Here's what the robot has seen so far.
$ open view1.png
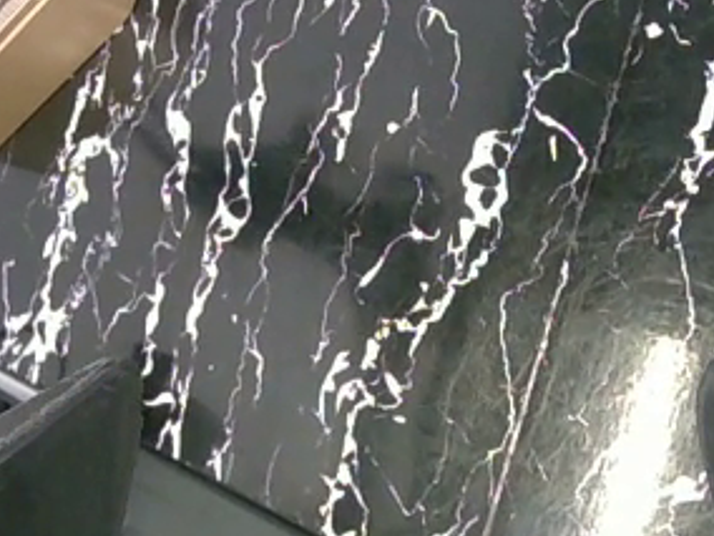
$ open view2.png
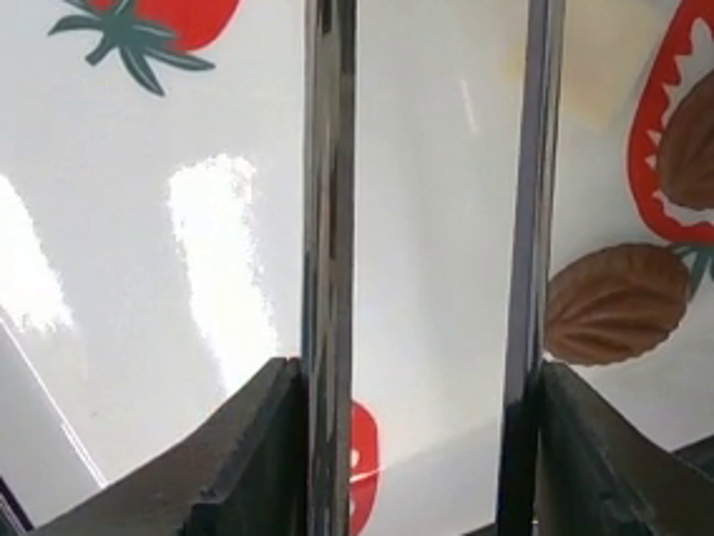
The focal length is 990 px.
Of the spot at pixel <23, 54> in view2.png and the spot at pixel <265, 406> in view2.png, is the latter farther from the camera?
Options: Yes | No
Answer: No
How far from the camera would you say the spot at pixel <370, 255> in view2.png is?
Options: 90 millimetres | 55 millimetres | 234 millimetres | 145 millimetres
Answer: 234 millimetres
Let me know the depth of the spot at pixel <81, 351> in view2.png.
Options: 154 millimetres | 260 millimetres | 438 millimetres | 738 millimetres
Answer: 260 millimetres
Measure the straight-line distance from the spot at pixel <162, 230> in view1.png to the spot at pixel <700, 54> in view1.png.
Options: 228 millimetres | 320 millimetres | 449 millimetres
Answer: 320 millimetres
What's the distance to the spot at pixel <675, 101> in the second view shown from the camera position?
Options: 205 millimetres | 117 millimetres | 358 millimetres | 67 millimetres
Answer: 205 millimetres
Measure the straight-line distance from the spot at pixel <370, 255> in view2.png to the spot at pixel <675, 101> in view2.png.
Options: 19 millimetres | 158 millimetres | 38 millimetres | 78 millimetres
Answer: 78 millimetres
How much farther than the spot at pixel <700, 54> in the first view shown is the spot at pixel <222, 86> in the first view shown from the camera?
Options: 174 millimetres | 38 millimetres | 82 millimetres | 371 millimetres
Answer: 174 millimetres
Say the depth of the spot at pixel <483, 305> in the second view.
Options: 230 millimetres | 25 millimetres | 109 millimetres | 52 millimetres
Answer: 230 millimetres
